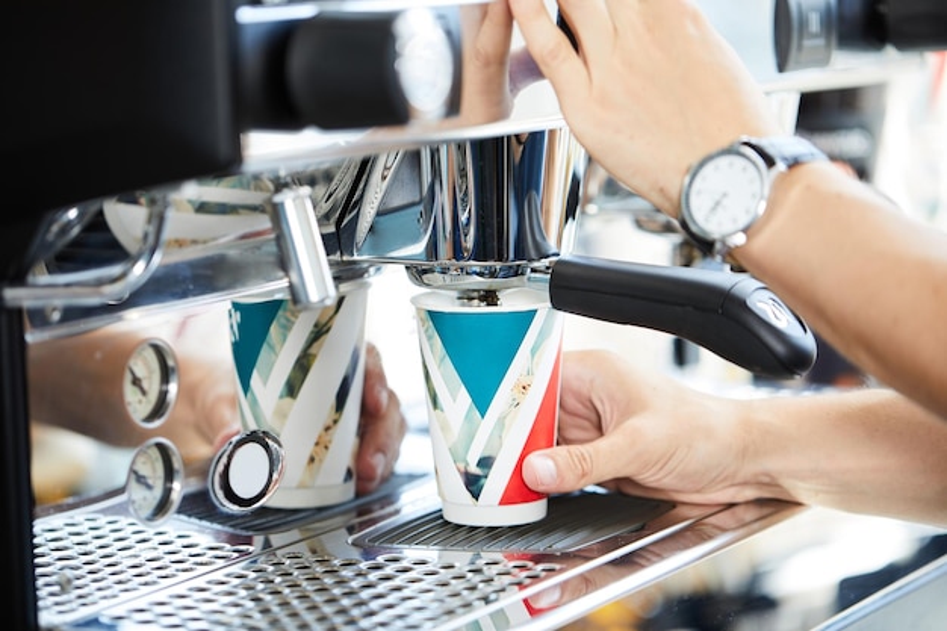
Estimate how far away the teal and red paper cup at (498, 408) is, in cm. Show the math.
Endpoints: (502, 291), (511, 526)
True size ≈ 10.8 cm
Apparent size = √((511 − 502)² + (526 − 291)²) = 235 px
Focal length ≈ 2440 px
Distance from the camera = focal length × true size ÷ apparent size = 2440 × 10.8 ÷ 235 = 112.1 cm
